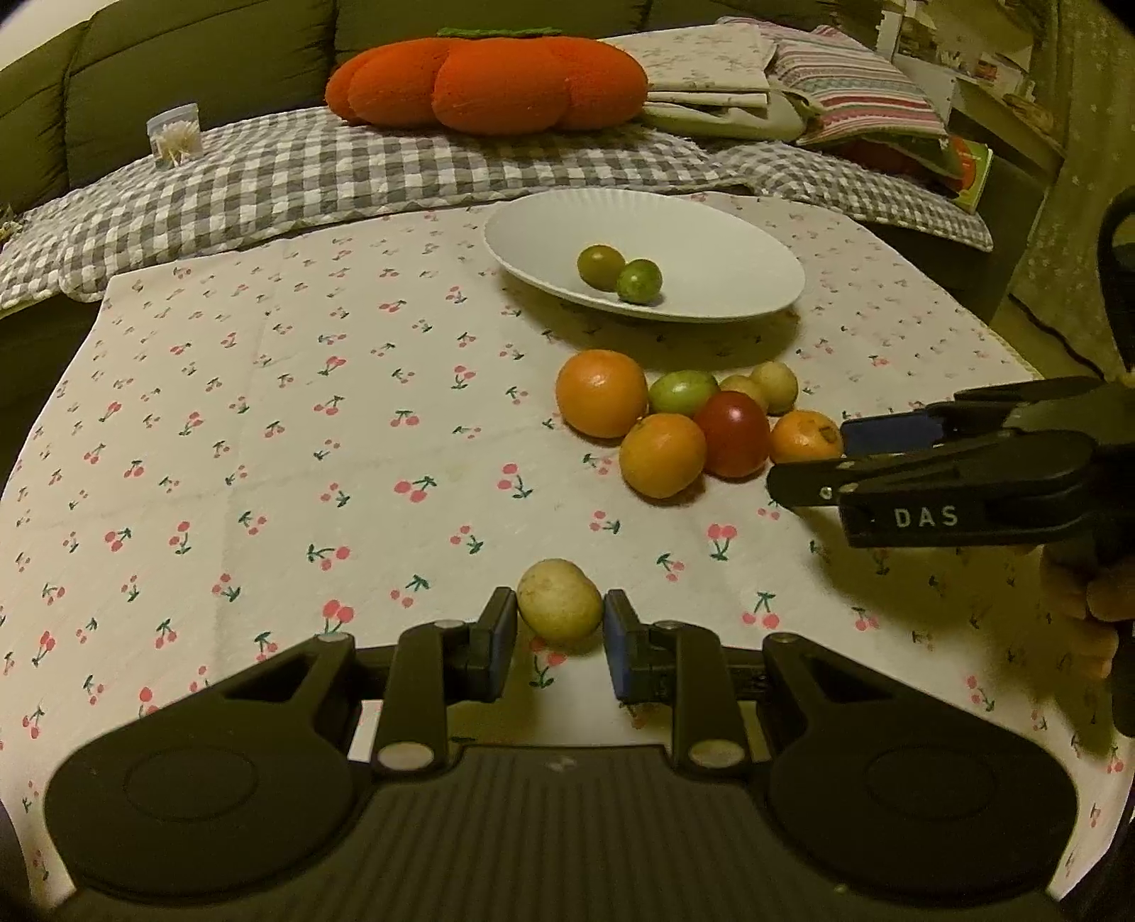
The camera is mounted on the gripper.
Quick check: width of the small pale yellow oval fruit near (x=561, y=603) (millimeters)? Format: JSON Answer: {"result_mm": 26}
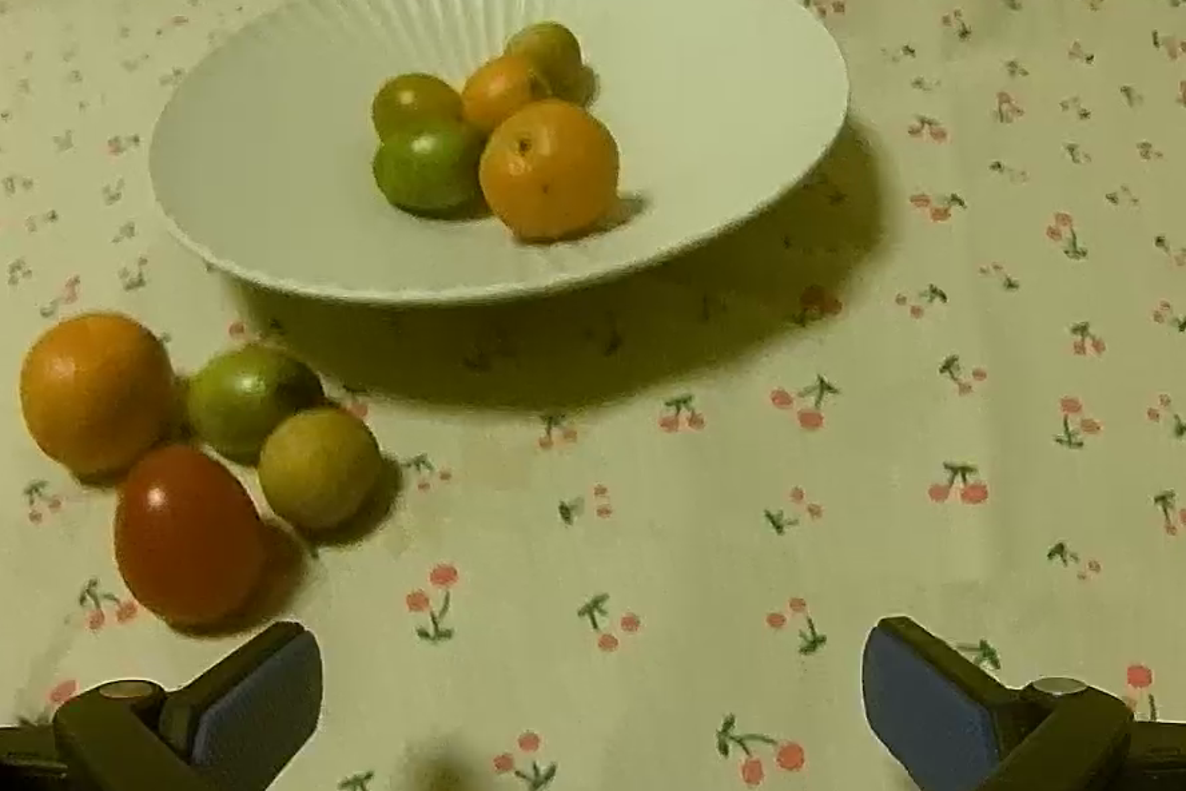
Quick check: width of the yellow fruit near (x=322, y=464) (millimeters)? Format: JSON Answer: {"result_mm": 26}
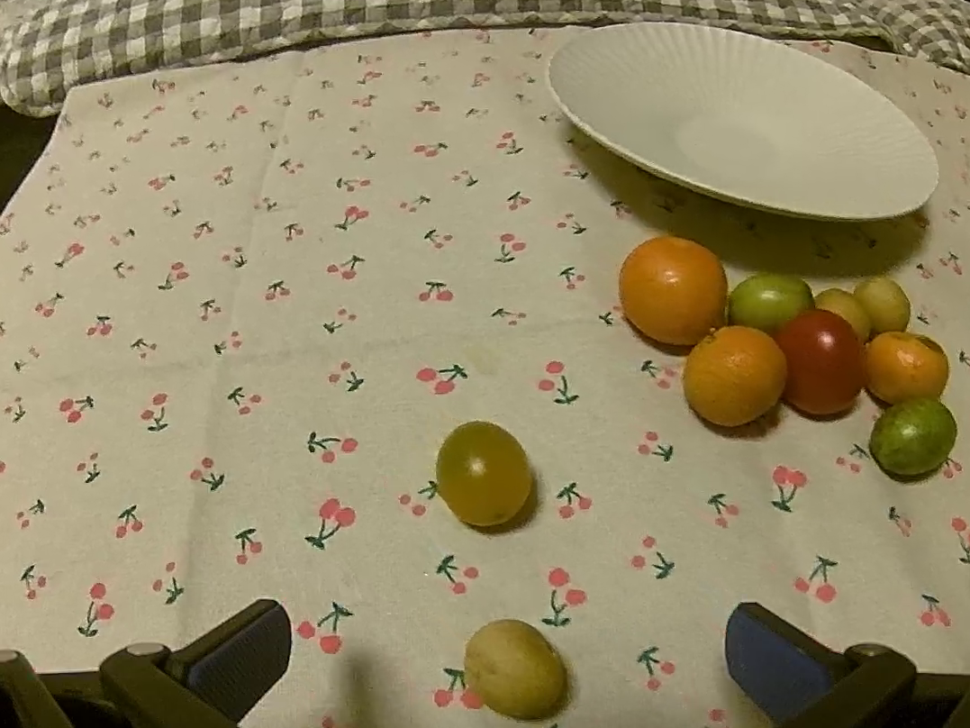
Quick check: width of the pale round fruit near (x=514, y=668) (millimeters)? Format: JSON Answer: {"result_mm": 26}
